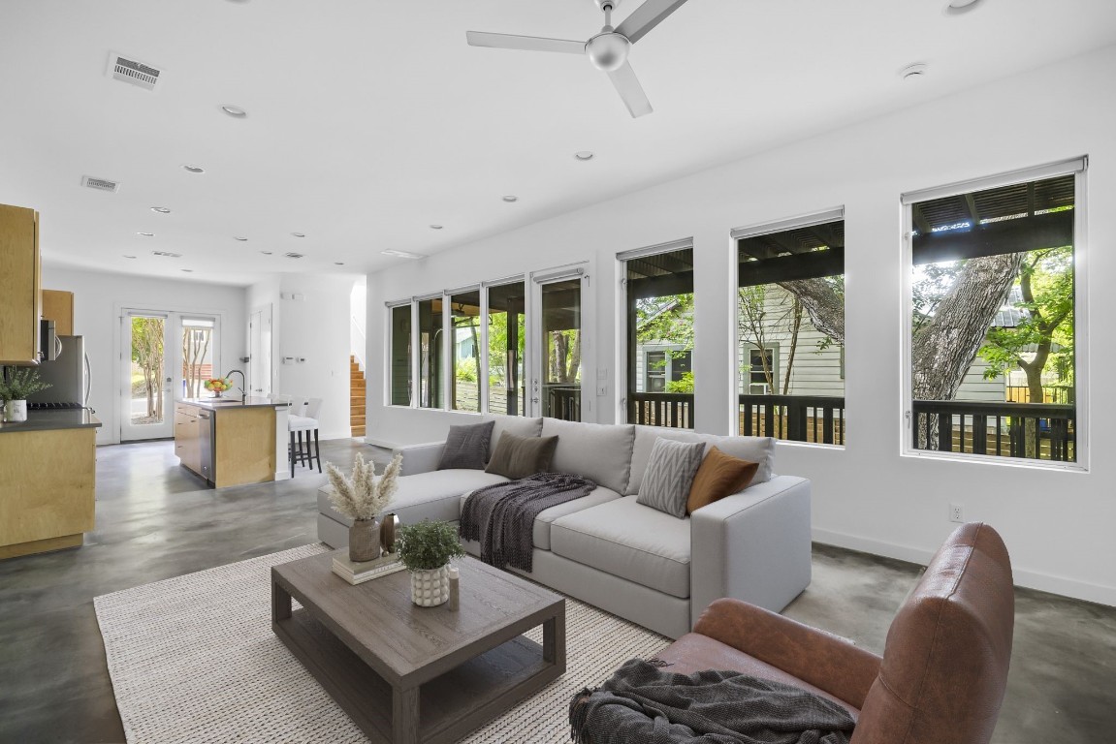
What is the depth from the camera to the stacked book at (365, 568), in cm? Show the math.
Edge pixels: (331, 564), (405, 568)
True size across the view ≈ 31.7 cm
Apparent size = √((405 - 331)² + (568 - 564)²) = 74 px
Focal length ≈ 530 px
Distance from the camera = focal length · true size / apparent size = 530 · 31.7 / 74 = 227.0 cm
